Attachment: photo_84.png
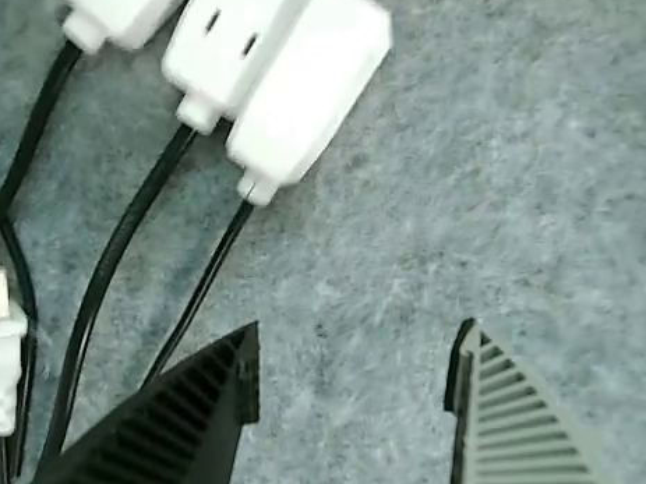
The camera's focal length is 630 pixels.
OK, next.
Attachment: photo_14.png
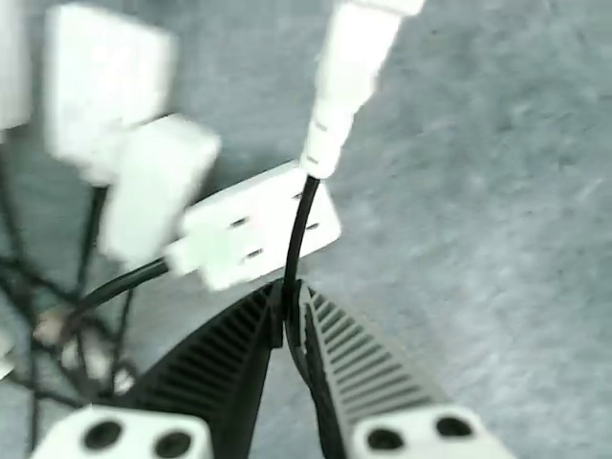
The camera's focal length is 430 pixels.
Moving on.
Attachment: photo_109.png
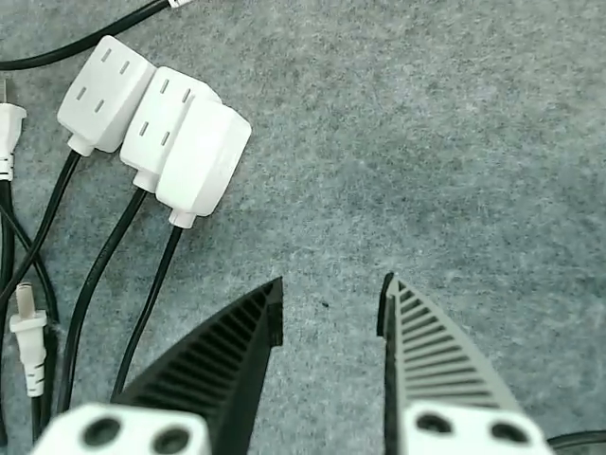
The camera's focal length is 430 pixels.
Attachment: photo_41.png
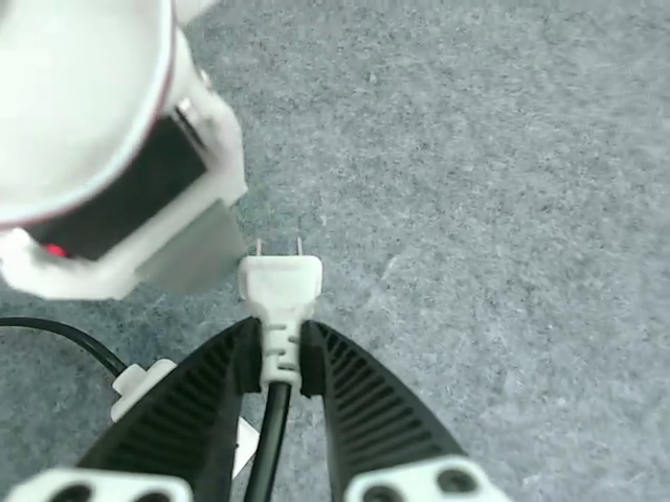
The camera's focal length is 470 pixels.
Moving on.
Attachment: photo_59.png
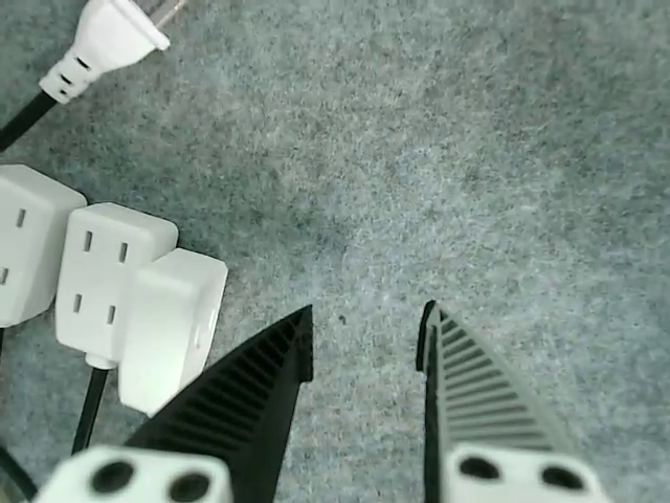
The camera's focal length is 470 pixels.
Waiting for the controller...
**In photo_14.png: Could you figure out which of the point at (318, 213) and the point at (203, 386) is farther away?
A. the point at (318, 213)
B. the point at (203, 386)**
A

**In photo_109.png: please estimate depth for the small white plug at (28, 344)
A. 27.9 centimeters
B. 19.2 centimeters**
B

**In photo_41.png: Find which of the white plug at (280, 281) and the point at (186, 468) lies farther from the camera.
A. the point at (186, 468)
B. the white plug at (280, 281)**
B

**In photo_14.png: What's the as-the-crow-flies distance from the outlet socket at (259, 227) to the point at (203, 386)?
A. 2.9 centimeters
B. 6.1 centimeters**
B

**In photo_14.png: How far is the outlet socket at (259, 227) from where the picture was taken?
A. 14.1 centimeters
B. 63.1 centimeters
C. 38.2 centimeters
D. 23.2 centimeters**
A

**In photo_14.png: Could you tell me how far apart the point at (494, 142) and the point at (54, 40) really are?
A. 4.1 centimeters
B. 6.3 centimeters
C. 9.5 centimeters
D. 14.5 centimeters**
D

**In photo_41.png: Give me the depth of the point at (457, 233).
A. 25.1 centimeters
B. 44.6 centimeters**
A

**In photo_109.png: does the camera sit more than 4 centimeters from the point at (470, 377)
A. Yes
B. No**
A

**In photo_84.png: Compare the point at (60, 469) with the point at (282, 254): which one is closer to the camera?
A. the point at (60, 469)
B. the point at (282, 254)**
A

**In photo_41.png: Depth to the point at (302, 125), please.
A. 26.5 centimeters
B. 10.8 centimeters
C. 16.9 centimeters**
A

